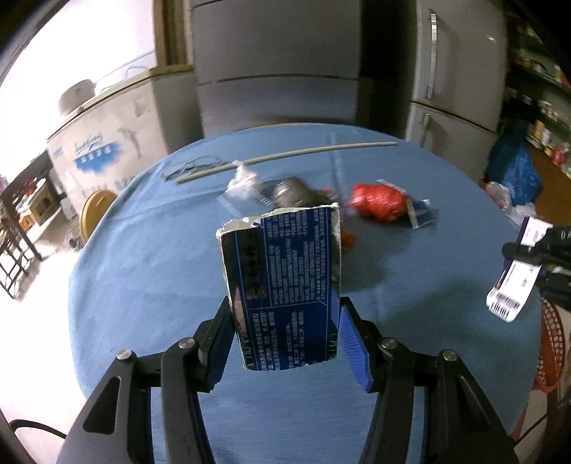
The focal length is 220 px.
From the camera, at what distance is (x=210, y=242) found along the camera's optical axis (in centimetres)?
26.5

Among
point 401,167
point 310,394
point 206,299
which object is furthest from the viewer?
point 401,167

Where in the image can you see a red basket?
(551, 350)

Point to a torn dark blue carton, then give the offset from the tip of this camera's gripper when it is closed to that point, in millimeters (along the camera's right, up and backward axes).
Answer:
[286,278], offset (1, 19, 32)

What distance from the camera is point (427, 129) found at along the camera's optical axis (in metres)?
0.645

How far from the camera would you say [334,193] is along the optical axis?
33.2 centimetres

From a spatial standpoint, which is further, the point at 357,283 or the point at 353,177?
the point at 353,177

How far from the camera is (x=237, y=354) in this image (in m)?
0.169

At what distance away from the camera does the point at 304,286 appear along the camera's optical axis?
0.330ft

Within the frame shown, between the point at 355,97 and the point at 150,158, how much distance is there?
3.081ft

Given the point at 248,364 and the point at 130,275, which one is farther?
the point at 130,275

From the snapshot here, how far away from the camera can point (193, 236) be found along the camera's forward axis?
10.81 inches

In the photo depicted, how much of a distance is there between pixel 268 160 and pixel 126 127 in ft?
2.860

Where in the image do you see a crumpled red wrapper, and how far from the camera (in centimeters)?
[378, 200], 26.2 centimeters

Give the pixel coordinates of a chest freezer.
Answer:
[107, 143]

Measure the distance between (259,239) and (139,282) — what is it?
8.45 inches

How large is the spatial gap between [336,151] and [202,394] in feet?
1.626

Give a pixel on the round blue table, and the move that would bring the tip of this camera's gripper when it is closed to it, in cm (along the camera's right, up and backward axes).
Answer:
(150,271), offset (-16.6, 0.1, -10.3)

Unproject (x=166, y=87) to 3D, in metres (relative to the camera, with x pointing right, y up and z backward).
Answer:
(-0.539, 0.710, -0.693)

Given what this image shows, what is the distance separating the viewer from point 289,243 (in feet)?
0.316

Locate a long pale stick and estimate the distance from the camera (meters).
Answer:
(286, 155), 0.436 meters

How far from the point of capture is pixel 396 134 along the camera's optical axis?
815 millimetres

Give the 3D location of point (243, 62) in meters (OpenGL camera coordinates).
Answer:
(-0.139, 0.606, -0.534)
